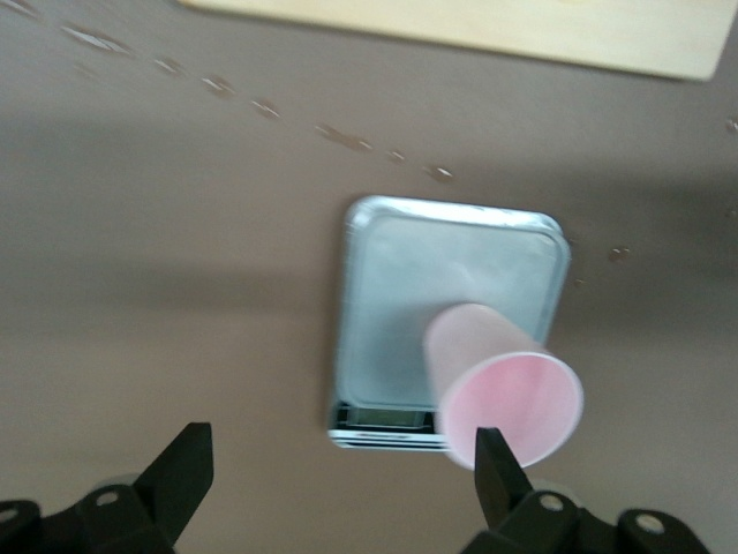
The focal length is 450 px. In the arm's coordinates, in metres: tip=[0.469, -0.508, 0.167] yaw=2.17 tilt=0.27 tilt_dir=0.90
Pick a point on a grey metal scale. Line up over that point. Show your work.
Grey metal scale: at (381, 300)
Going straight down, the gripper lands at: (338, 286)
Offset right in the picture: about 0.027 m
Offset up in the picture: about 0.002 m
Picture right, in the arm's axes = (cos(yaw), sin(yaw)) = (cos(2.17), sin(2.17)) = (-0.564, 0.826)
Picture up, in the arm's axes = (-sin(yaw), cos(yaw)) = (-0.826, -0.564)
Move = offset right * picture right + offset up * picture up = 0.027 * (-0.564, 0.826) + 0.002 * (-0.826, -0.564) = (-0.017, 0.021) m
Goal = tip + move = (0.469, -0.508) + (-0.017, 0.021) = (0.452, -0.487) m
Distance to move = sqrt((-0.017)^2 + 0.021^2) = 0.027 m
Lined up before moving (within 0.02 m)? 0.027 >= 0.02, so no
